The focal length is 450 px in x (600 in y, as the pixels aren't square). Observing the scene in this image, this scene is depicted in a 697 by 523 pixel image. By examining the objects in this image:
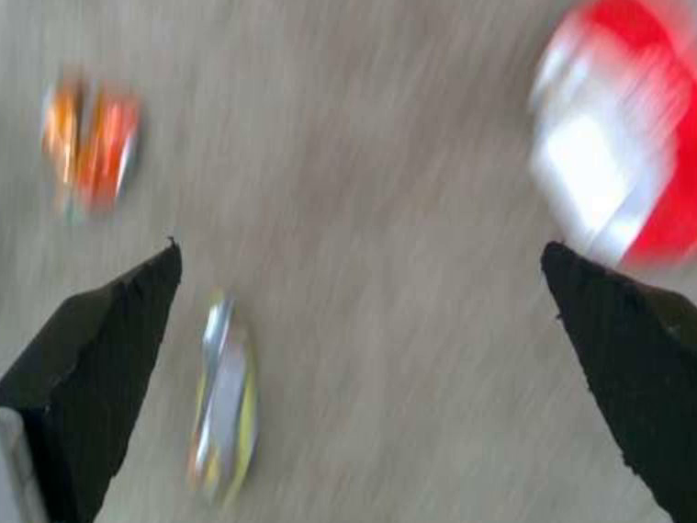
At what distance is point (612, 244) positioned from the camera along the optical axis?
27.0 cm

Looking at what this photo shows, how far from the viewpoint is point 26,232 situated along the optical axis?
35.5cm

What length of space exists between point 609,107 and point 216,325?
10.80 inches

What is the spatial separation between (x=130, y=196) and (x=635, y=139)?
1.141 feet

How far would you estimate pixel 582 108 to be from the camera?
0.886 feet

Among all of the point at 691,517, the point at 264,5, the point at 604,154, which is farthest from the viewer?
the point at 264,5

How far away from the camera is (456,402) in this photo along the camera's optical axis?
0.938ft

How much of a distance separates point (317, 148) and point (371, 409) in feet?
0.47

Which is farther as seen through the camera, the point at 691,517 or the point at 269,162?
the point at 269,162

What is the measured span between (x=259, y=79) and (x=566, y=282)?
276 mm

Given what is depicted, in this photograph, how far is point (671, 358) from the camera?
0.279 feet

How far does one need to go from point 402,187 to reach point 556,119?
101 mm

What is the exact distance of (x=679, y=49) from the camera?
0.827ft

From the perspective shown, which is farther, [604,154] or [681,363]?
[604,154]

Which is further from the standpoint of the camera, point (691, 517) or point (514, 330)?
point (514, 330)

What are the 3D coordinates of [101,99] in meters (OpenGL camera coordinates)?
(-0.206, 0.101, -0.358)

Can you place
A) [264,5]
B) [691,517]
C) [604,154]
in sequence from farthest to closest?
[264,5], [604,154], [691,517]

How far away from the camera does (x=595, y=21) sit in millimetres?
271

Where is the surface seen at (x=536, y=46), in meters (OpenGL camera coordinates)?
(0.128, 0.110, -0.307)

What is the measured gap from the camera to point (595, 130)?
267 mm

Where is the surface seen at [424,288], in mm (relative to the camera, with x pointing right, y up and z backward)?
(50, -13, -298)

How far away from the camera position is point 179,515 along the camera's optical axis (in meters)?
0.31

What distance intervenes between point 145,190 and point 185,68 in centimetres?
8.0
